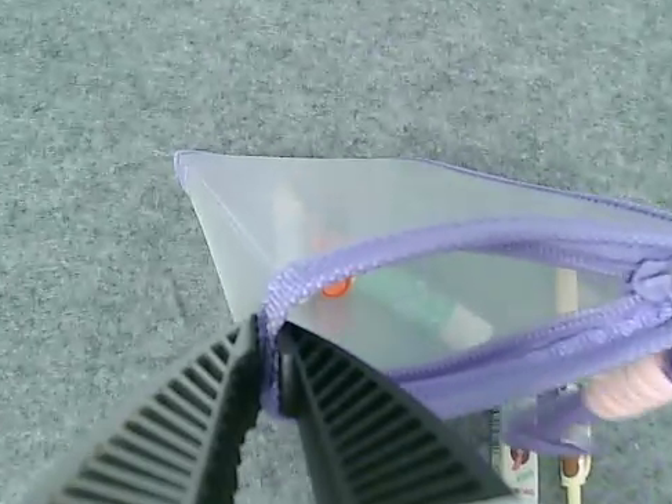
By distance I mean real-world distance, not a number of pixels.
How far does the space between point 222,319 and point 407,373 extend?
6.99 inches

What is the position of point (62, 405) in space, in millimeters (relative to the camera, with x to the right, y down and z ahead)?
(-128, 71, 289)

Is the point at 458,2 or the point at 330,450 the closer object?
the point at 330,450

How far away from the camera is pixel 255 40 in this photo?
36.5 cm

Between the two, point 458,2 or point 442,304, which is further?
point 458,2

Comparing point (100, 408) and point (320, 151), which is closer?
point (100, 408)

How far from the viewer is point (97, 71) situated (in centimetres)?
34.6

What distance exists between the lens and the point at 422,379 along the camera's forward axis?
0.486 feet

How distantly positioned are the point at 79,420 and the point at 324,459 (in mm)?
233

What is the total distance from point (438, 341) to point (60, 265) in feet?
0.62

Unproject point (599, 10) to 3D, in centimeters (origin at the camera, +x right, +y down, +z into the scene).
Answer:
(16.7, -15.4, 40.1)

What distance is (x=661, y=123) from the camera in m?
0.38

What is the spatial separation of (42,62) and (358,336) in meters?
0.23

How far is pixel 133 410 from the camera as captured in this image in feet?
0.32

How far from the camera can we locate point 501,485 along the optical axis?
0.09 m

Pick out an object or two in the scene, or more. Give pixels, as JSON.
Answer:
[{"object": "purple pouch", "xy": [422, 227]}]

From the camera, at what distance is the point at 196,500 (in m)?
0.08

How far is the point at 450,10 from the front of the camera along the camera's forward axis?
388 mm
